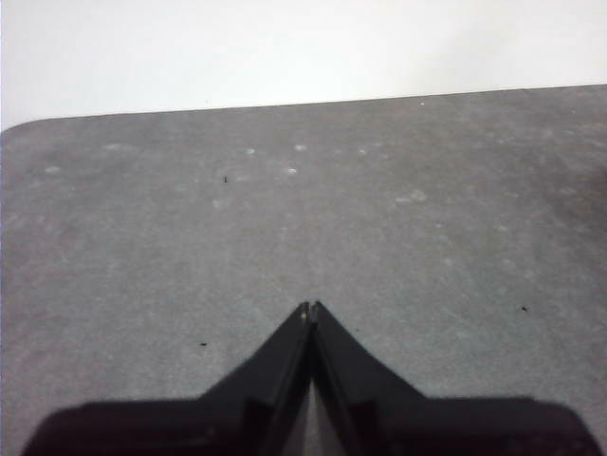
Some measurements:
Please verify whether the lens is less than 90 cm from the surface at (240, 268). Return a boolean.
true

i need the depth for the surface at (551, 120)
62 cm

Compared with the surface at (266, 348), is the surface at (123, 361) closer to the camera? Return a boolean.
false

